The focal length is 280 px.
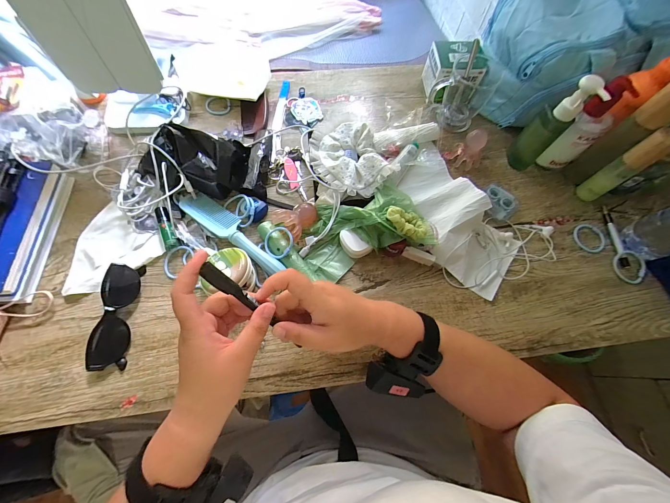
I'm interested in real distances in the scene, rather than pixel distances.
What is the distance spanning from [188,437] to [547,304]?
49.5 cm

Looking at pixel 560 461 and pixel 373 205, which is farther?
pixel 373 205

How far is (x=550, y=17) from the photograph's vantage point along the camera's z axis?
408 mm

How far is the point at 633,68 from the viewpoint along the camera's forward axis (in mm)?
426

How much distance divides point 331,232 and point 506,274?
0.934ft

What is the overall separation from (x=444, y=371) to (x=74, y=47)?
65.7 centimetres

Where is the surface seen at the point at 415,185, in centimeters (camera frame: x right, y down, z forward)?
(14.0, -11.5, 49.1)

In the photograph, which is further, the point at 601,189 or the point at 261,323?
the point at 601,189

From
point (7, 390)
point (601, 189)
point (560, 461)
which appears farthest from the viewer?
point (601, 189)

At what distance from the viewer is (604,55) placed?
391 millimetres

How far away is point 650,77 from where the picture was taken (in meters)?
0.386

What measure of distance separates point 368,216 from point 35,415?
1.593 feet

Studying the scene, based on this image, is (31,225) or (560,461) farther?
(31,225)

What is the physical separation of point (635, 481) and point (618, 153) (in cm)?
43.1

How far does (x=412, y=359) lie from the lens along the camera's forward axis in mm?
318

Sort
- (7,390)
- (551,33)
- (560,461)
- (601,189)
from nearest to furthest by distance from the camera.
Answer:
(560,461), (7,390), (551,33), (601,189)

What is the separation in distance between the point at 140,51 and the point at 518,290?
0.661 metres

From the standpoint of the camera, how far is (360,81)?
58.0cm

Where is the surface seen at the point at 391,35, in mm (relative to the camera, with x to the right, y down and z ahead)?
(186, -714, 932)

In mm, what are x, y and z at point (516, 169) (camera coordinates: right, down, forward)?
(335, -152, 520)

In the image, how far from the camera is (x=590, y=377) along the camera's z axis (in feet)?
3.089

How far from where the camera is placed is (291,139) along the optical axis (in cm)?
52.2

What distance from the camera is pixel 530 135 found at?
1.519ft
